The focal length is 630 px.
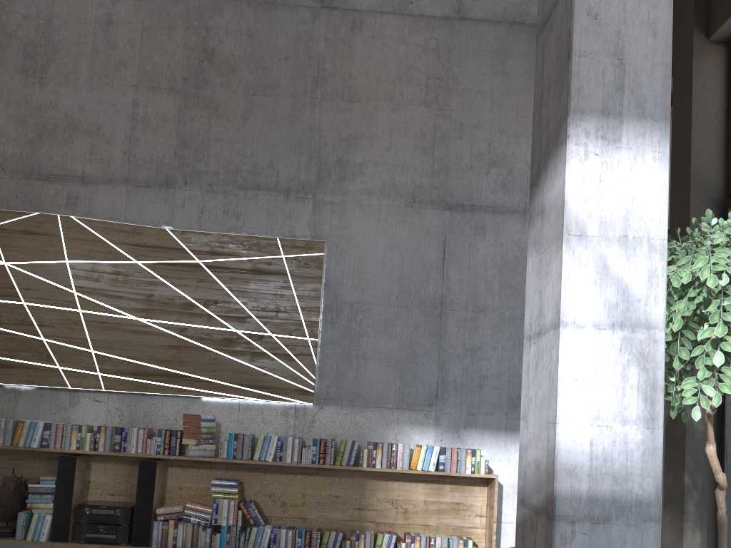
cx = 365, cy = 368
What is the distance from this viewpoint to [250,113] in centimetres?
590

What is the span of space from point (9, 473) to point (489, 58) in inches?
231

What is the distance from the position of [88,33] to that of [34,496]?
4.29 metres

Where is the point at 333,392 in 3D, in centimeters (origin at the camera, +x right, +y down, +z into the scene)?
(-29, 22, 572)

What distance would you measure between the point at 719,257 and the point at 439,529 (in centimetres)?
385

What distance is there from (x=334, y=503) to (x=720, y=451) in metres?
3.12

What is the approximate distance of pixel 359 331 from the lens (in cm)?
577

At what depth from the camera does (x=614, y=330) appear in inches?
93.7

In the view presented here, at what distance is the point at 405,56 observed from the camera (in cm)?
601

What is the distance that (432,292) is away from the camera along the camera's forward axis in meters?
5.83

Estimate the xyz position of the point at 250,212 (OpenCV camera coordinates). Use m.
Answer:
(-1.07, -1.45, 5.83)

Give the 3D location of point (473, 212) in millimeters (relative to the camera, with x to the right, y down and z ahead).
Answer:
(1021, -1466, 5908)

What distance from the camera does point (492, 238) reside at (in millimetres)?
5894

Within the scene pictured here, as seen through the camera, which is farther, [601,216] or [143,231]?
[143,231]

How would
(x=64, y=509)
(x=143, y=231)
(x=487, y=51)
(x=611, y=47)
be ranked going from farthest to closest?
1. (x=487, y=51)
2. (x=143, y=231)
3. (x=64, y=509)
4. (x=611, y=47)

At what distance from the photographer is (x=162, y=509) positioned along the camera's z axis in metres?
5.31

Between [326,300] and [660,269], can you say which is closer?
[660,269]

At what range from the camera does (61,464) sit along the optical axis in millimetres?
5312

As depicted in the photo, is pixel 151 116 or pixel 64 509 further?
pixel 151 116

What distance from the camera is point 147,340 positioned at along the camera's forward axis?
560 centimetres

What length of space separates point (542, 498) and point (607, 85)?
1643 millimetres

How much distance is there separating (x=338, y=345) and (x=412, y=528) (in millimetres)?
1785

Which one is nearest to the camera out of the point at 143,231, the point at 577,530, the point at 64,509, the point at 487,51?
the point at 577,530
